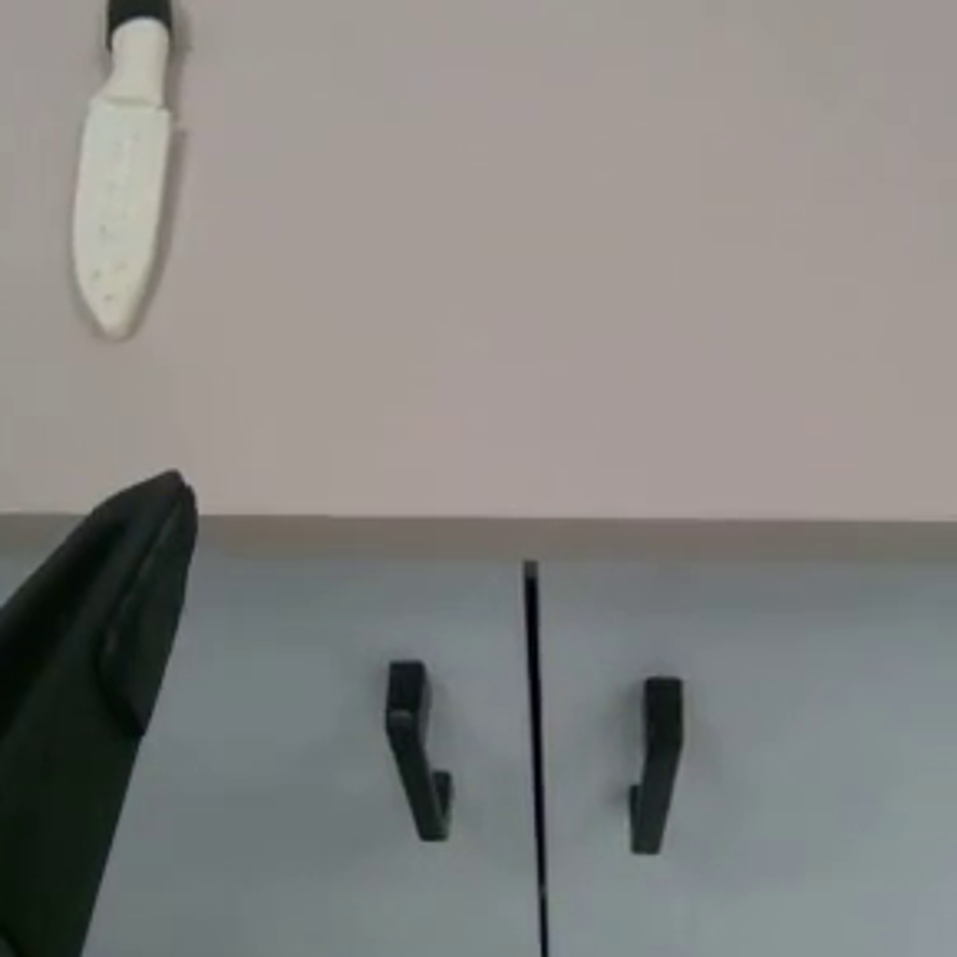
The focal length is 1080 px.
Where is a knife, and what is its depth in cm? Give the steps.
Position in the image: (123, 169)
Edges: (81, 142), (173, 152)
Size in the image = √((173 - 81)² + (152 - 142)²) = 93 px
Actual size ≈ 3.1 cm
Depth = focal length · actual size / size in the image = 1080 · 3.1 / 93 = 36.0 cm
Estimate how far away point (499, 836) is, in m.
0.470
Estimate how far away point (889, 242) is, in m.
0.320
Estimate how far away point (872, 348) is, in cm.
29.5
